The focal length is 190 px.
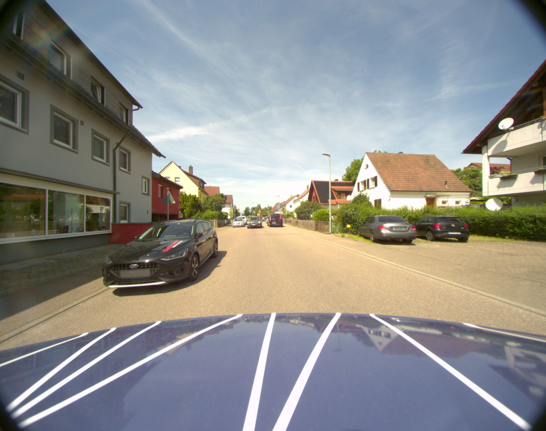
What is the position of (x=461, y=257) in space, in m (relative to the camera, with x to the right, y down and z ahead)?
(6.99, 1.50, 7.14)

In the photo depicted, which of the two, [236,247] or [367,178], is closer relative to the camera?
[236,247]

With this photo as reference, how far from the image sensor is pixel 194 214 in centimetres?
2714

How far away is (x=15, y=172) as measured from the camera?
6111 millimetres

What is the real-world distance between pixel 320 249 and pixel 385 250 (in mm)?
2850

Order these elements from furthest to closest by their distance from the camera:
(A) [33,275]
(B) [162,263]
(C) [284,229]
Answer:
(C) [284,229] > (A) [33,275] > (B) [162,263]

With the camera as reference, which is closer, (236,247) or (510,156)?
(236,247)

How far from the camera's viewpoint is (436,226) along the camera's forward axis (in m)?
10.4

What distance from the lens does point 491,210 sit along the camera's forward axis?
12.8 meters

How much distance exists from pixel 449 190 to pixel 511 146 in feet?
30.2

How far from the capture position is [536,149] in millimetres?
11597

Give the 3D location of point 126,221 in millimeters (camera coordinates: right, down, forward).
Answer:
(-9179, 244, 11888)

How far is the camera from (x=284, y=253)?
8.44 meters

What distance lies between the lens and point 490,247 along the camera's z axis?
9410mm

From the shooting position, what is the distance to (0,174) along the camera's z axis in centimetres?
538

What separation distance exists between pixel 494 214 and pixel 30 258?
900 inches

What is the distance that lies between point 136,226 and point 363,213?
14.1 m

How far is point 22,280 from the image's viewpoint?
5020 mm

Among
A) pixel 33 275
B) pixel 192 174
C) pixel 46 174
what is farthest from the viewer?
pixel 192 174

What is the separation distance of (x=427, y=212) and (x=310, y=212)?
1365cm

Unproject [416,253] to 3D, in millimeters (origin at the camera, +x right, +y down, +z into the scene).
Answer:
(5923, 1474, 7973)

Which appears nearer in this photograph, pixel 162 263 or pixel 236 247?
pixel 162 263

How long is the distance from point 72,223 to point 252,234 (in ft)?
38.4
